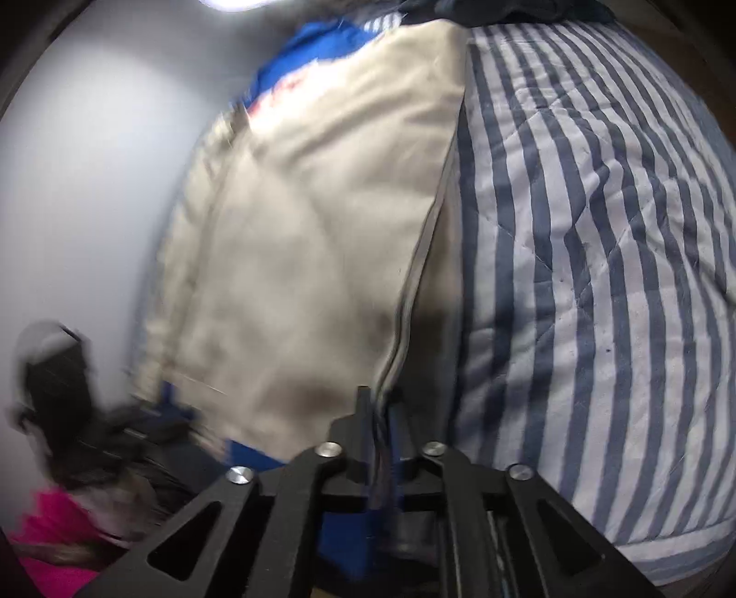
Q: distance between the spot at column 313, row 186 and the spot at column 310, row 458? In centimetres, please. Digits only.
18.2
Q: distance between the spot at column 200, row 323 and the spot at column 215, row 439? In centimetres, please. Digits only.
11.5
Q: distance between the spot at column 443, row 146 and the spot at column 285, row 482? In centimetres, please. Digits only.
18.6
